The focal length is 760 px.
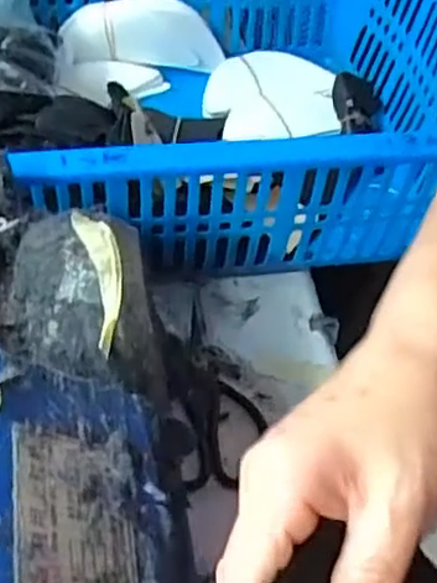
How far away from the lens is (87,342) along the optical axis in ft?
1.340

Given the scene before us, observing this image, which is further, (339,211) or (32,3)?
(32,3)

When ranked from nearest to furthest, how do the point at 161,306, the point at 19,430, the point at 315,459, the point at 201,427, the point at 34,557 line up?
the point at 315,459 → the point at 34,557 → the point at 19,430 → the point at 201,427 → the point at 161,306

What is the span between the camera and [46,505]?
30.8cm

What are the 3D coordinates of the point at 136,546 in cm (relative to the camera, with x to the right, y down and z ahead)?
(-3.6, 11.1, 32.9)

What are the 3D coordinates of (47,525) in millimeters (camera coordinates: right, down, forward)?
(-69, 95, 303)

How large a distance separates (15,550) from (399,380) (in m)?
0.156

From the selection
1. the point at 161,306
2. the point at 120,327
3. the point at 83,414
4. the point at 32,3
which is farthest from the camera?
the point at 32,3

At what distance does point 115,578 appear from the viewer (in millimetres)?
313

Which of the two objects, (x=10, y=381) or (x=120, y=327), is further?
(x=120, y=327)

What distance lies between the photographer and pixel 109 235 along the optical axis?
43.2 centimetres

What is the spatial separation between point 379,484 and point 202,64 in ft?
2.236

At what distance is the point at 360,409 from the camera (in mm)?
251

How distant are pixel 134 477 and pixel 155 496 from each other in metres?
0.013

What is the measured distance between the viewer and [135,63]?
2.702 ft

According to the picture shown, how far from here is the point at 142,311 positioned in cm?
42.1

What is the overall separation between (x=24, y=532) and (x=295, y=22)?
2.252ft

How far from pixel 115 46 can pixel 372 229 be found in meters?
0.363

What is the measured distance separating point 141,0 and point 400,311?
586mm

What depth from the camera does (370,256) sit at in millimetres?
663

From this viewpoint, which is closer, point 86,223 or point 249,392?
point 86,223

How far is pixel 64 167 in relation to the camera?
0.499 meters

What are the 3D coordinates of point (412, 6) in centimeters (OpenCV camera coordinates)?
(18.7, -27.5, 74.0)
